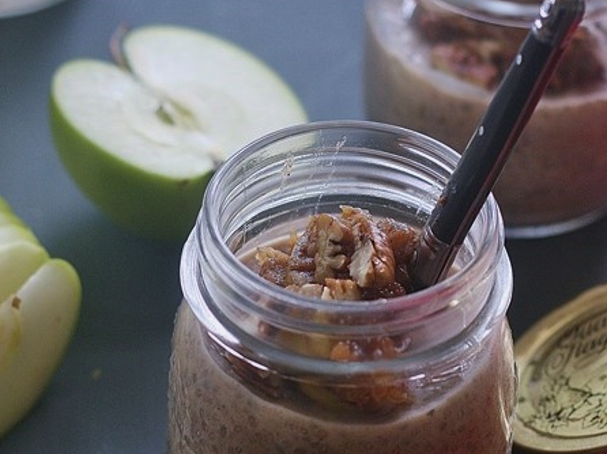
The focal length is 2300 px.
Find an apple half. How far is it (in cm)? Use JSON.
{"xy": [161, 121], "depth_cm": 66.0}
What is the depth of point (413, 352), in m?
0.525
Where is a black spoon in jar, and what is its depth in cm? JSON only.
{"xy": [494, 137], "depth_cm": 51.3}
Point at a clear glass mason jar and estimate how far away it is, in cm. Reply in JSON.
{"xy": [324, 407], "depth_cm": 52.5}
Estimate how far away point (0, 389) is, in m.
0.597
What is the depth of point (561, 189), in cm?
65.9
